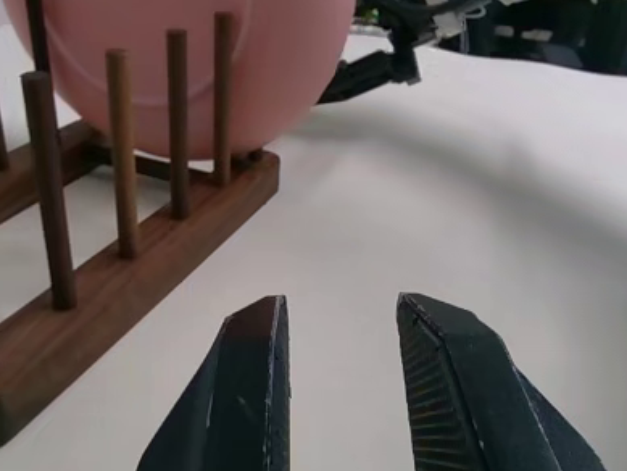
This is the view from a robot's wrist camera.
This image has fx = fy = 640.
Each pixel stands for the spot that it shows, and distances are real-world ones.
(1) Measure how far the point at (234, 21) and the point at (444, 152) are from each other. Round it.
Solution: 19 cm
(2) Say which is more distant from the camera: the point at (234, 21) or the point at (593, 170).
Solution: the point at (593, 170)
(3) Compared to the point at (105, 334), how much farther from the lens is the point at (539, 286)? Round it.
Solution: 7 cm
(4) Can you tell how far the point at (398, 28) is from the camera? Round it.
Solution: 40 cm
